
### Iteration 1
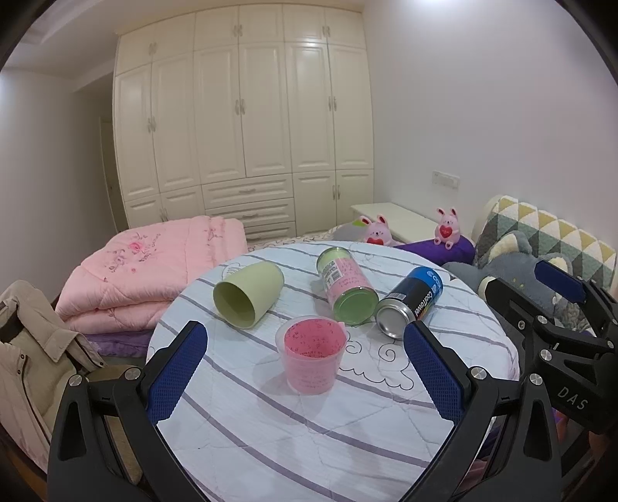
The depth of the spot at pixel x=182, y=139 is 1619 millimeters.

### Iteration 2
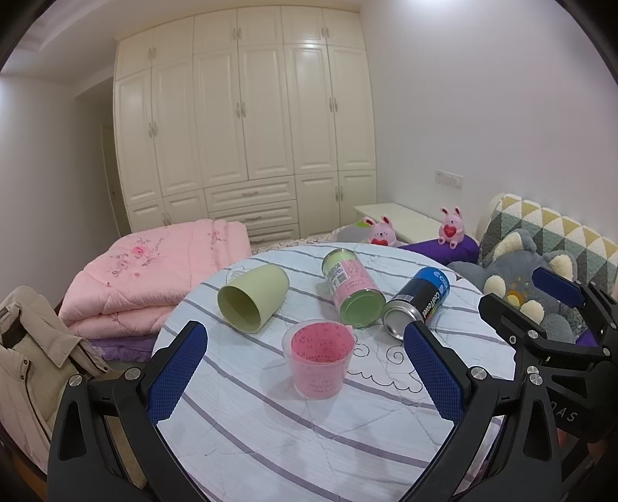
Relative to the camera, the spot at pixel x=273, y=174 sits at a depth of 1932 millimeters.
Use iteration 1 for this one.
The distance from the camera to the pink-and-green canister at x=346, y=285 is 308 millimeters.
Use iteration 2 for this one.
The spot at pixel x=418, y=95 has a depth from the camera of 1242 millimeters.
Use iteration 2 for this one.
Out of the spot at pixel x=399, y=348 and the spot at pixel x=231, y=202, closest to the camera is the spot at pixel x=399, y=348.
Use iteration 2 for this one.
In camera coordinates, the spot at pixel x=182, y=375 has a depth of 79 millimeters.
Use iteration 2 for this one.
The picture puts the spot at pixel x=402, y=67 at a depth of 1259 millimeters.
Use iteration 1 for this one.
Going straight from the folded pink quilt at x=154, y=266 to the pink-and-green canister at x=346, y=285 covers 867 millimeters.
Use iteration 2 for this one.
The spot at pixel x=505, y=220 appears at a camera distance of 714 millimeters.
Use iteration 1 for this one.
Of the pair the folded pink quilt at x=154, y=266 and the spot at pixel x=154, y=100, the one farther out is the spot at pixel x=154, y=100.
